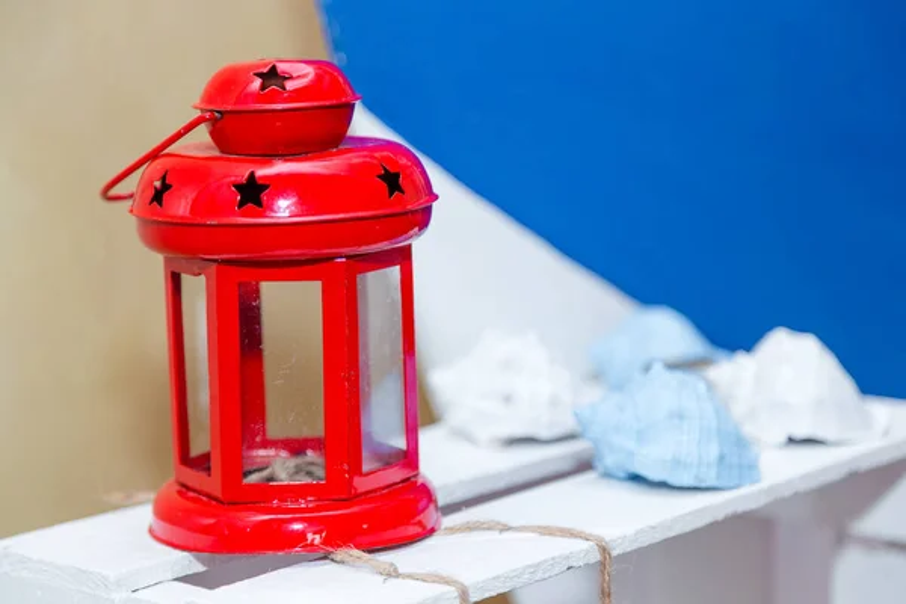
Query: the blue painted seashell at <669, 434> broader than 20 mm
Return a boolean.
Result: True
Query: What's the end-to-end length of the lantern base at <296, 521>? (in mm) Number only.
Result: 82
Query: the depth at the white seashell at <793, 393>? (in mm) Number only.
Result: 775
